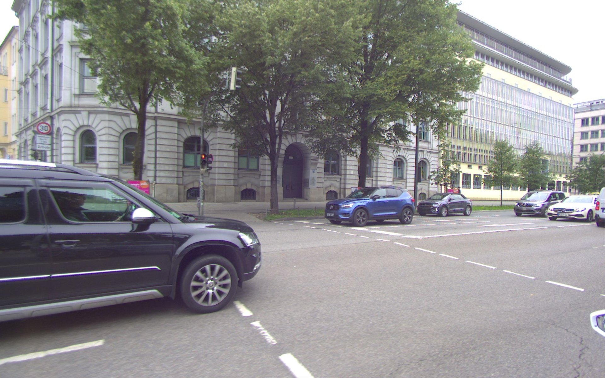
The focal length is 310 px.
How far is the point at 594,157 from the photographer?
41603mm

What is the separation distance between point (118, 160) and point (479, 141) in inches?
1708

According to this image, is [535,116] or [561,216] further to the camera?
[535,116]

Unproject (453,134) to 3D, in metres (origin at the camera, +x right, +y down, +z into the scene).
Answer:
(18.99, -6.93, 39.69)

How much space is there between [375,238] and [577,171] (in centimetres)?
5049

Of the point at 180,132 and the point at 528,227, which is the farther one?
the point at 180,132

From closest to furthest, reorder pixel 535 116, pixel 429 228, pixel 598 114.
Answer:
pixel 429 228
pixel 535 116
pixel 598 114

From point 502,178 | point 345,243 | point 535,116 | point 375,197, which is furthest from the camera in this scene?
point 535,116

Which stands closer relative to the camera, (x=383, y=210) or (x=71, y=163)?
(x=383, y=210)

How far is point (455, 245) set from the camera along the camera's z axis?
7983 millimetres

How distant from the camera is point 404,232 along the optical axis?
33.2 feet

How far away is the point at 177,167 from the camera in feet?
75.7

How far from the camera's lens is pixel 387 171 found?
34321 millimetres

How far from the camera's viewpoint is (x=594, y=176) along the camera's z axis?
41.5 meters

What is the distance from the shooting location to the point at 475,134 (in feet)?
140

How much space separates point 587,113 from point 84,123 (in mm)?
101403

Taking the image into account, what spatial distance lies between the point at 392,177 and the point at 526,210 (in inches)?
588

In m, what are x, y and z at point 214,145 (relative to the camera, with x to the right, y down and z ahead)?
(-7.08, -3.47, 24.41)

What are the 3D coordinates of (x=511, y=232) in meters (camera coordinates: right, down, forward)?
(7.01, 1.35, 10.50)

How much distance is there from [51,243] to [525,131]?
60.3 meters

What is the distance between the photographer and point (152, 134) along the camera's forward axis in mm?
22225

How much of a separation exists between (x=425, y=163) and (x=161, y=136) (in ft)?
96.9

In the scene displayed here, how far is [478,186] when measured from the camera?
43373 mm
